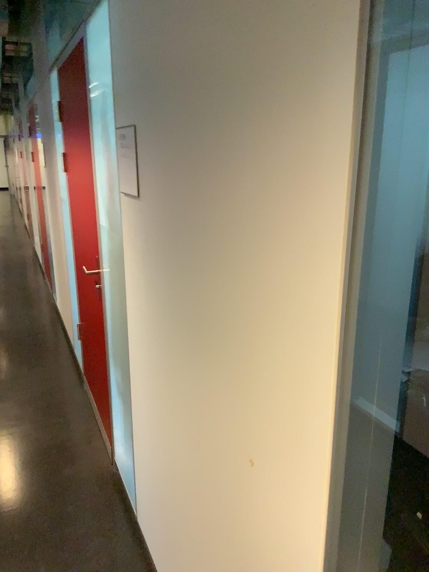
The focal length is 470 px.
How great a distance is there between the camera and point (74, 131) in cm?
252

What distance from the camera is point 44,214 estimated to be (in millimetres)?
4641

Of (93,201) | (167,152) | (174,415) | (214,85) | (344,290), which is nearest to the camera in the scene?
(344,290)

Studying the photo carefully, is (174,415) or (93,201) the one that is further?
(93,201)

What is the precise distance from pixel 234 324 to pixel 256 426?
194mm

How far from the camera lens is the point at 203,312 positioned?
1064 mm

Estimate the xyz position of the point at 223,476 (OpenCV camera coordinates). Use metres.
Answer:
(0.02, 0.44, 1.06)

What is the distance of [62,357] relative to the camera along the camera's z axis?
3871 mm

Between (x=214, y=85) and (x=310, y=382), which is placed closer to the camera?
(x=310, y=382)

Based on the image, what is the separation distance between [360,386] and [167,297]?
0.77m

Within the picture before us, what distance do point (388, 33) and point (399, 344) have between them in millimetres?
379

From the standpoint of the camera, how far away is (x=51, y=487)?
2371mm

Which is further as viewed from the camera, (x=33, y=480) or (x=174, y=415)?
(x=33, y=480)

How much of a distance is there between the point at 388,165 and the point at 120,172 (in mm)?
1280

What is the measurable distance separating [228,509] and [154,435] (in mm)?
653

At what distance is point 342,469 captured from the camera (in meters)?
0.65

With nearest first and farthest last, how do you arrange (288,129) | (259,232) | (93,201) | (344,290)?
(344,290) → (288,129) → (259,232) → (93,201)

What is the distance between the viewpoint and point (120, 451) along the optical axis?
2.32 metres

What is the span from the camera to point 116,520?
7.05 ft

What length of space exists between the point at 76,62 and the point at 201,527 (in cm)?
220

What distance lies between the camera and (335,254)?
60 centimetres

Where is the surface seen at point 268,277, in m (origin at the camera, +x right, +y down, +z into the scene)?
(0.09, 0.00, 0.77)

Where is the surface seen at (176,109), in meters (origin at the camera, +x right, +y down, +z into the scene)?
(-0.08, -0.39, 1.09)
